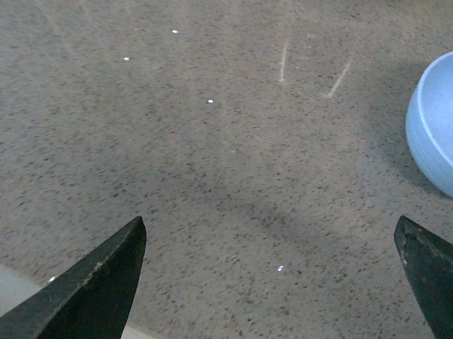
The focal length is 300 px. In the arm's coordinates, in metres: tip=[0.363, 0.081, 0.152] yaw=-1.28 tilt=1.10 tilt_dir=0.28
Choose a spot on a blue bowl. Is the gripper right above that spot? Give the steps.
Blue bowl: pixel (442, 114)
Where the gripper would land: (244, 291)
Offset right in the picture ≈ 0.177 m
Offset up in the picture ≈ 0.146 m
Picture right, in the arm's axes = (cos(yaw), sin(yaw)) = (cos(-1.28), sin(-1.28)) = (0.287, -0.958)
Picture up, in the arm's axes = (-sin(yaw), cos(yaw)) = (0.958, 0.287)
Move = offset right × picture right + offset up × picture up = 0.177 × (0.287, -0.958) + 0.146 × (0.958, 0.287) = (0.191, -0.128) m
Target = tip + move = (0.363, 0.081) + (0.191, -0.128) = (0.554, -0.047) m
Distance to move = √(0.191² + (-0.128)²) = 0.230 m
Lined up (within 0.02 m)? 0.230 ≥ 0.02, so no
